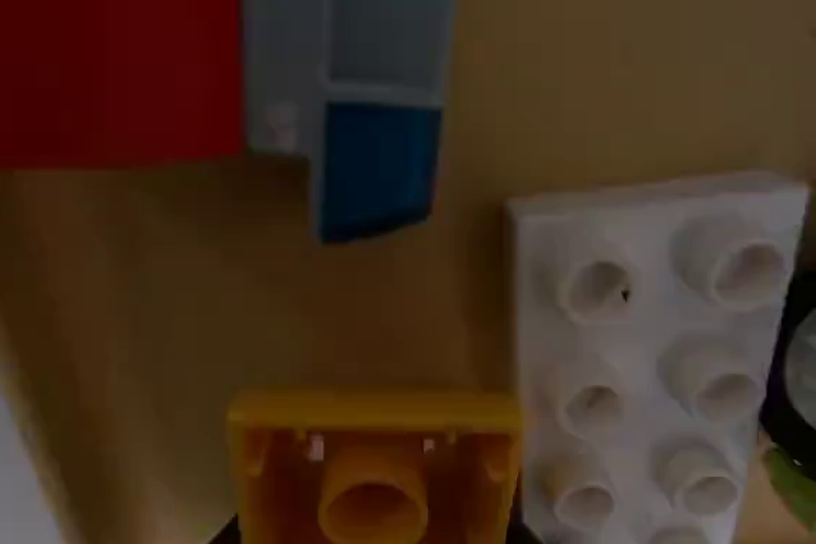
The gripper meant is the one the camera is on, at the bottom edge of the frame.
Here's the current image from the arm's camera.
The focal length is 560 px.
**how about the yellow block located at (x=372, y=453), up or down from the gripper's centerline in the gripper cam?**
Up.

